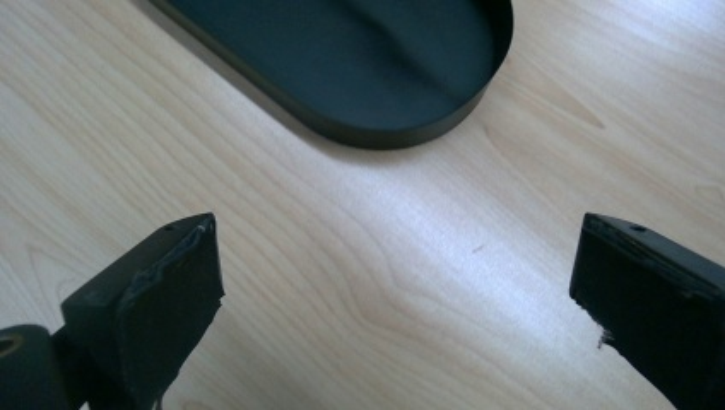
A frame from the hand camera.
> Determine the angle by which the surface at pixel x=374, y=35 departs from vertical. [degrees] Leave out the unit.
88
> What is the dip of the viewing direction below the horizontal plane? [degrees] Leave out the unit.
75
